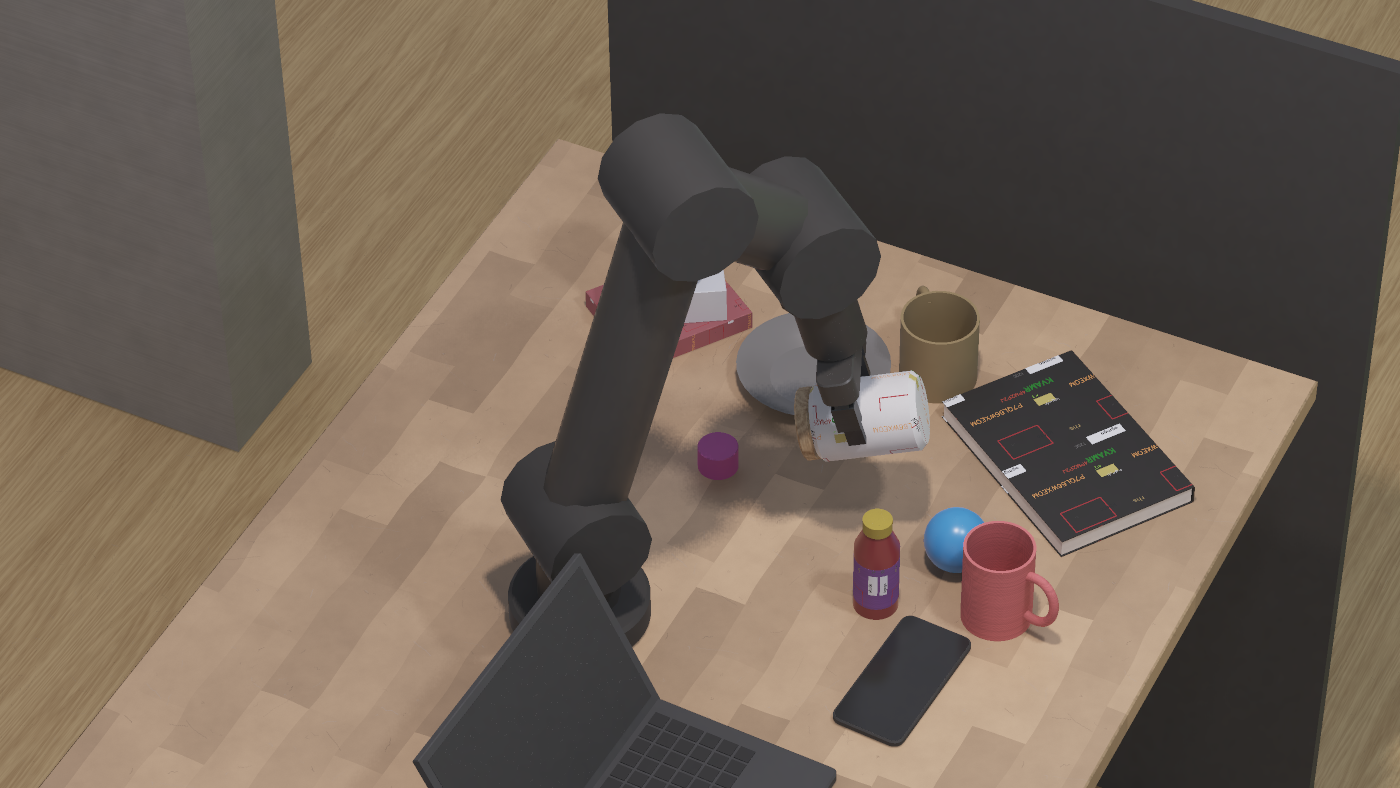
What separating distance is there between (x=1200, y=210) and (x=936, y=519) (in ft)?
1.865

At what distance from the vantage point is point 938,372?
176.49 inches

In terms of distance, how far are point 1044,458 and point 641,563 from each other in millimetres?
481

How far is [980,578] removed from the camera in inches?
165.85

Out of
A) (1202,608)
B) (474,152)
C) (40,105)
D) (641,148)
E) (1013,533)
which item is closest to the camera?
(641,148)

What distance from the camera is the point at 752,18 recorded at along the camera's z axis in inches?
188.28

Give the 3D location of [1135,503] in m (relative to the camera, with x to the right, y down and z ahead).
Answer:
(0.446, 0.112, 4.372)

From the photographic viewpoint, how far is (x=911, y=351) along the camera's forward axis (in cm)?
448.0

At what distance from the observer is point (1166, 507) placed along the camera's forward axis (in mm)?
4390

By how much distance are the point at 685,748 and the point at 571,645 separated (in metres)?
0.159

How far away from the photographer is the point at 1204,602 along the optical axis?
5.056 m

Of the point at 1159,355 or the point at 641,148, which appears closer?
the point at 641,148

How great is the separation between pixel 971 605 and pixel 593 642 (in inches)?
15.51

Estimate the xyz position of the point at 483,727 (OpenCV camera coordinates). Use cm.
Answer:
(-20.3, 31.3, 399.8)

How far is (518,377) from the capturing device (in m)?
4.551

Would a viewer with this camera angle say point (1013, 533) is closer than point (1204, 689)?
Yes

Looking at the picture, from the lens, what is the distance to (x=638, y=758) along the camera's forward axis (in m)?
4.143

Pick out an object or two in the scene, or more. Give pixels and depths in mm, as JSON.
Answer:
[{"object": "book", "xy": [1067, 453], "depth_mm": 4426}, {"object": "cylinder", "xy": [718, 456], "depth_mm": 4419}]
